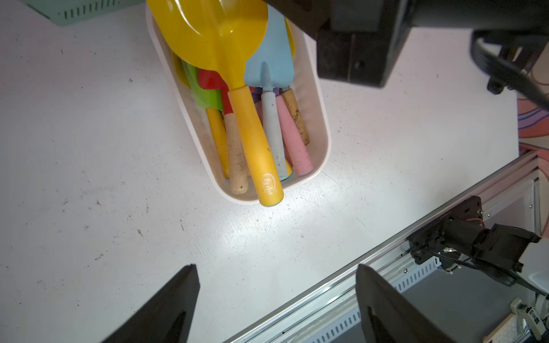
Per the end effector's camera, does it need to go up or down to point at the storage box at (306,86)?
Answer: up
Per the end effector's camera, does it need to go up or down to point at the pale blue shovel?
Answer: up
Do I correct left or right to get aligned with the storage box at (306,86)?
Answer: right
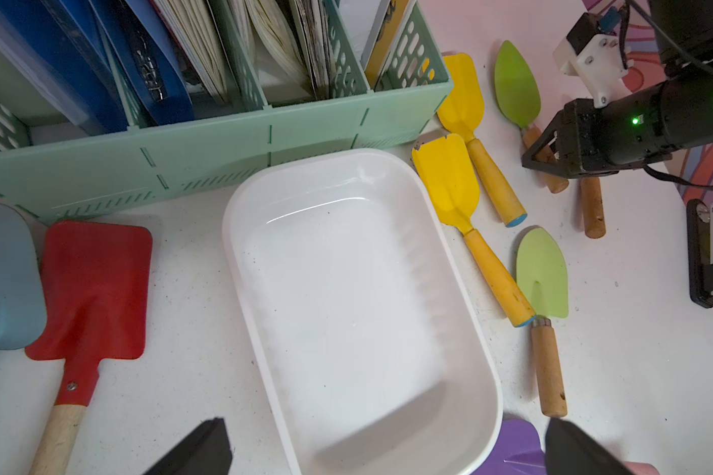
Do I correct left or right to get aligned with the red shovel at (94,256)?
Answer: left
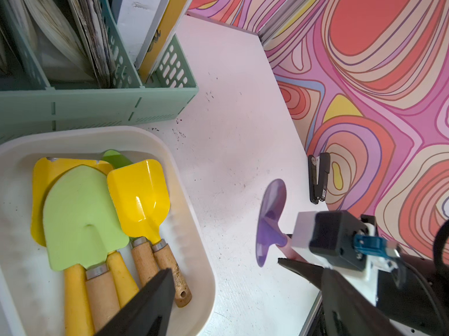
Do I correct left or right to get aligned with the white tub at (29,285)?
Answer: left
